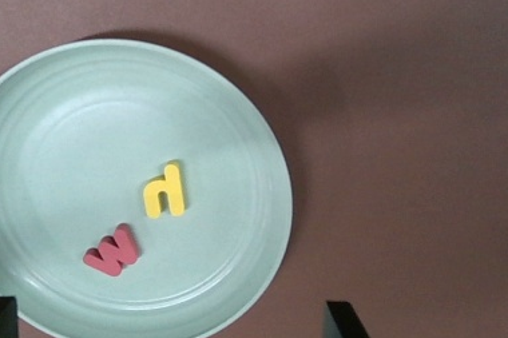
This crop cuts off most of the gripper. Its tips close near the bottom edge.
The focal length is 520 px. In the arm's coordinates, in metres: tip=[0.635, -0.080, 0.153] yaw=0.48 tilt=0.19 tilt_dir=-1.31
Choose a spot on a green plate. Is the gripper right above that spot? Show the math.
Green plate: at (62, 144)
Spot straight below the gripper: (197, 166)
Gap right in the picture ≈ -0.082 m
Gap up in the picture ≈ 0.014 m
Picture right, in the arm's axes = (cos(yaw), sin(yaw)) = (cos(0.48), sin(0.48)) = (0.887, 0.462)
Picture up, in the arm's axes = (-sin(yaw), cos(yaw)) = (-0.462, 0.887)
Move = gap right × picture right + gap up × picture up = -0.082 × (0.887, 0.462) + 0.014 × (-0.462, 0.887) = (-0.079, -0.025) m
Target = tip + move = (0.635, -0.080) + (-0.079, -0.025) = (0.556, -0.105) m
Distance to move = √((-0.079)² + (-0.025)²) = 0.083 m
Lined up (within 0.02 m)? 0.083 ≥ 0.02, so no
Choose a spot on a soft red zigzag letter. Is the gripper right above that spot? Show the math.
Soft red zigzag letter: at (115, 253)
Spot straight below the gripper: (197, 166)
Gap right in the picture ≈ -0.053 m
Gap up in the picture ≈ -0.057 m
Picture right, in the arm's axes = (cos(yaw), sin(yaw)) = (cos(0.48), sin(0.48)) = (0.887, 0.462)
Picture up, in the arm's axes = (-sin(yaw), cos(yaw)) = (-0.462, 0.887)
Move = gap right × picture right + gap up × picture up = -0.053 × (0.887, 0.462) + (-0.057) × (-0.462, 0.887) = (-0.021, -0.075) m
Target = tip + move = (0.635, -0.080) + (-0.021, -0.075) = (0.614, -0.155) m
Distance to move = √((-0.021)² + (-0.075)²) = 0.078 m
Lined up (within 0.02 m)? 0.078 ≥ 0.02, so no
